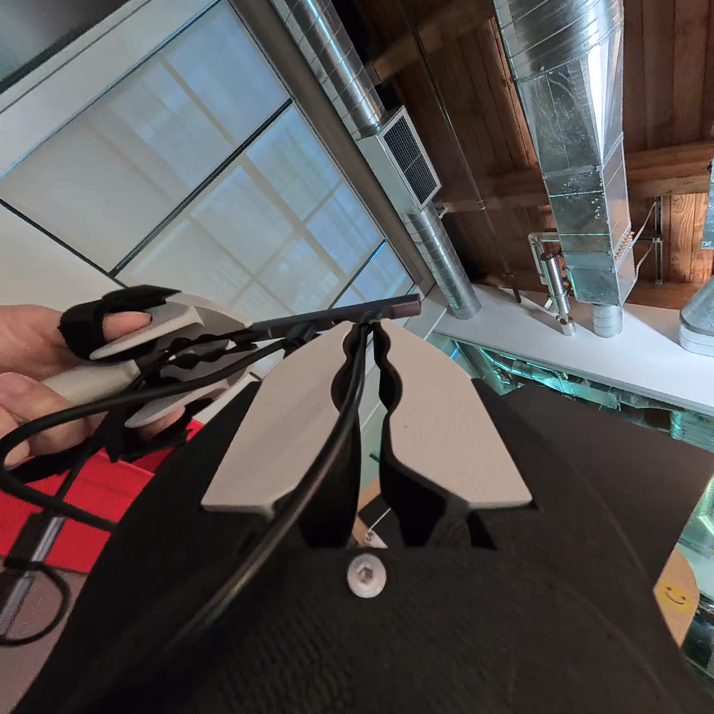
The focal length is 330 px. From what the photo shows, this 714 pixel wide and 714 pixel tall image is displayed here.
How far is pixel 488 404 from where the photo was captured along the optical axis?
86mm

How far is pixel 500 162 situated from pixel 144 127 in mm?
2732

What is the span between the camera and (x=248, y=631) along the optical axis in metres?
0.047

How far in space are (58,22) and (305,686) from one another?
5.165 ft

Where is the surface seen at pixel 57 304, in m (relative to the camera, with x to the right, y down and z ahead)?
(-1.940, -0.360, 2.243)

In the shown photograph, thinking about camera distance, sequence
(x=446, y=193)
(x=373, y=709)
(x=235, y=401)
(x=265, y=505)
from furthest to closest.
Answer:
(x=446, y=193), (x=235, y=401), (x=265, y=505), (x=373, y=709)

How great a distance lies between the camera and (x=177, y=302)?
0.615ft

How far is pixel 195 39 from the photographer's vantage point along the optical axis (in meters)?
2.287

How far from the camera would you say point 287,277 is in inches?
125.00

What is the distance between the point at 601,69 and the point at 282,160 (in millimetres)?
2315

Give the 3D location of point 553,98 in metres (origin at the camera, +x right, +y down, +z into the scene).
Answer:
(0.943, -1.245, 1.493)

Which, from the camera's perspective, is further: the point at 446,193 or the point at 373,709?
the point at 446,193

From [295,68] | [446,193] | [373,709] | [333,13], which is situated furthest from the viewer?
[446,193]

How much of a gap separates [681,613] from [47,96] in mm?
3192

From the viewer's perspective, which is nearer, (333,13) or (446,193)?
(333,13)

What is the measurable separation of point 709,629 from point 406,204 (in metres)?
6.601

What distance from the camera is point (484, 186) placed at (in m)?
2.830

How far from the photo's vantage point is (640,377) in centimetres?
240.4

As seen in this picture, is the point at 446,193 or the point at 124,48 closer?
the point at 124,48

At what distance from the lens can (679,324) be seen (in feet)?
7.986

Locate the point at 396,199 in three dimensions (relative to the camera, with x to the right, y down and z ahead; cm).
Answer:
(34.3, -136.7, 277.2)

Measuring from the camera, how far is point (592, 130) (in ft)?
4.947

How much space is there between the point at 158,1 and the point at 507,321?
3646 millimetres
